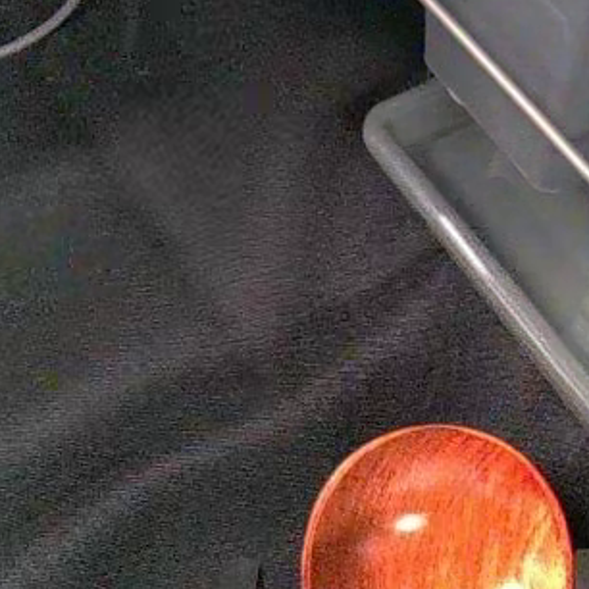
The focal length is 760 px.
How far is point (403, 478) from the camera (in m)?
0.183
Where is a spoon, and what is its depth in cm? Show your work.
Position in the image: (435, 553)
Opposite edges: (303, 581), (570, 581)
Span in pixels = 570 - 303 = 267 px
Real span ≈ 6.2 cm
Distance from the camera = focal length × real span / span in pixels = 760 × 6.2 / 267 = 17.6 cm
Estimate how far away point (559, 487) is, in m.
0.199
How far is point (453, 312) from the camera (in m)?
0.224
